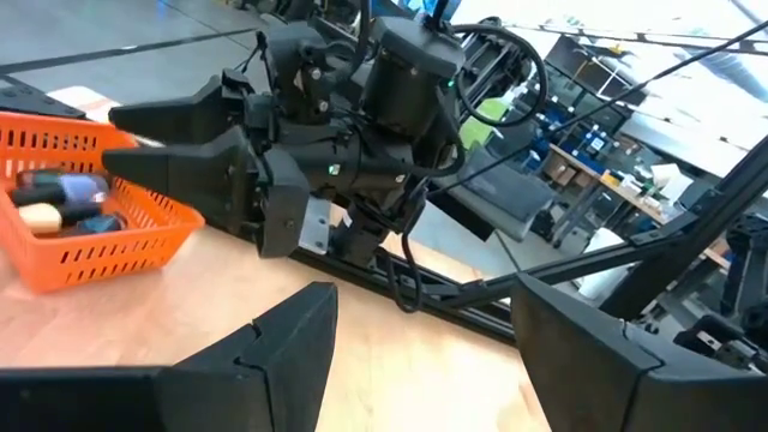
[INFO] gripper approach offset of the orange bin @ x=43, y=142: 22.6 cm.
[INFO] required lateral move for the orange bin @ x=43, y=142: Left.
